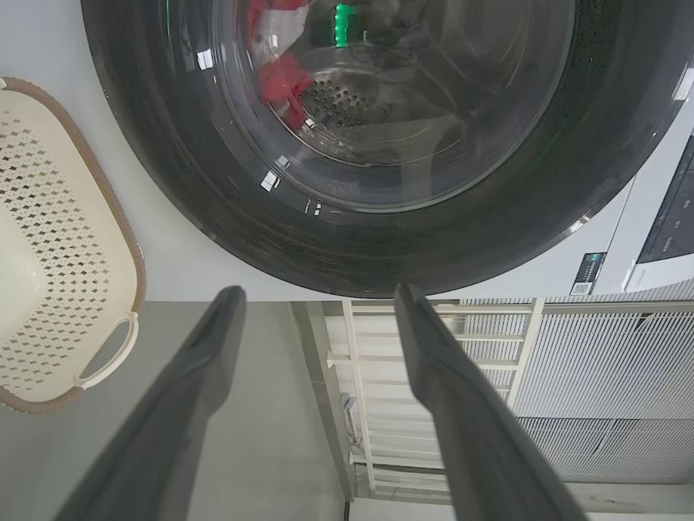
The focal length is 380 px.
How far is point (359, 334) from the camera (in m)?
1.993
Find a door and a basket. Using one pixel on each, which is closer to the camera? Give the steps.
Door: at (196, 158), depth ≈ 37.5 cm
Basket: at (56, 220), depth ≈ 48.0 cm
Comparison: 37.5 < 48.0
Closer: door
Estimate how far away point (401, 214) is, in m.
0.411
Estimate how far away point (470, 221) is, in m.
0.393
